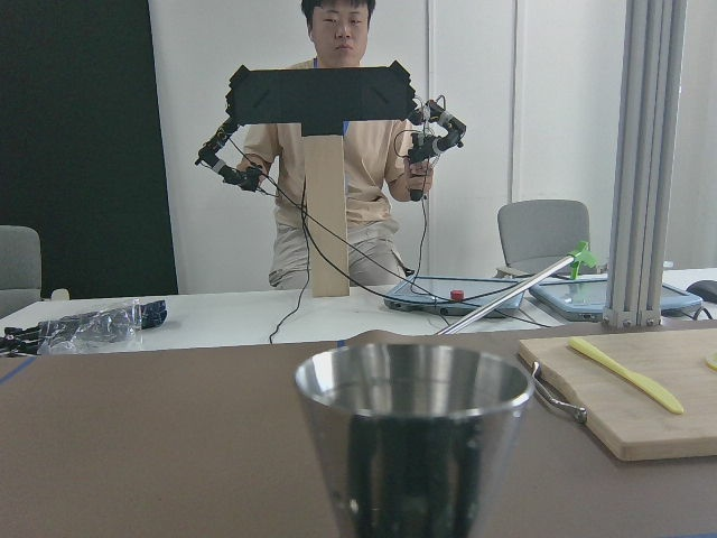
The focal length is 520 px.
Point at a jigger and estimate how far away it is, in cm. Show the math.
Position in the image: (387, 460)
Edge pixels: (314, 441), (513, 441)
Size in the image = 513 − 314 = 199 px
True size ≈ 8.6 cm
Depth = focal length × true size ÷ size in the image = 520 × 8.6 ÷ 199 = 22.5 cm
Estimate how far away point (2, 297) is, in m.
1.956
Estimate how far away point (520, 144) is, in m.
2.604
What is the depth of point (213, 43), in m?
2.357
